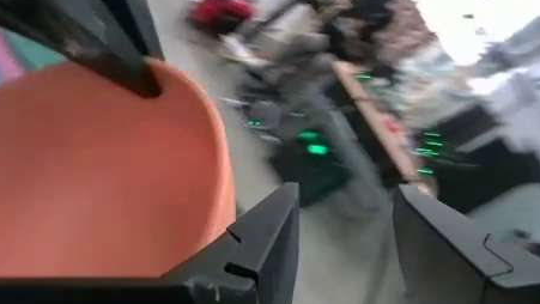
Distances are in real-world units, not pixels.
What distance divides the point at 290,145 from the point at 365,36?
1.34 meters

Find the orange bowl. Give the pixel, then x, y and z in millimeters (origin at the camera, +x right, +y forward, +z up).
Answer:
(77, 181), at (-104, 221, -16)

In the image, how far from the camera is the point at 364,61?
3.41 metres

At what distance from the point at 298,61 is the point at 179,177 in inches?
122.13

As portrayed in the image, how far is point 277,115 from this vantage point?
3.06m

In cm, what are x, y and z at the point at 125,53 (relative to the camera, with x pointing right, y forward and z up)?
(-7.3, 20.0, 5.0)

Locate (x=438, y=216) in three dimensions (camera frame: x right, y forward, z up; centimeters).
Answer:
(3.6, 7.9, -1.4)

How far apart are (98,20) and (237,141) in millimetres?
2405

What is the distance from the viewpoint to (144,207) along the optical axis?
206 mm

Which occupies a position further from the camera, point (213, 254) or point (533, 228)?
point (533, 228)

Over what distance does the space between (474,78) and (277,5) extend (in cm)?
191.4

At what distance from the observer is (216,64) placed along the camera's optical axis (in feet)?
9.70

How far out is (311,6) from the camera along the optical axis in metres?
3.39

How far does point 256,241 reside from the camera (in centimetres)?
7.2

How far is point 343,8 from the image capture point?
3365 millimetres

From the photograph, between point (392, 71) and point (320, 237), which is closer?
point (320, 237)

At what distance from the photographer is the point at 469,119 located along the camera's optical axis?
3.35 meters

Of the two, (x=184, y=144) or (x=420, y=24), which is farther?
(x=420, y=24)
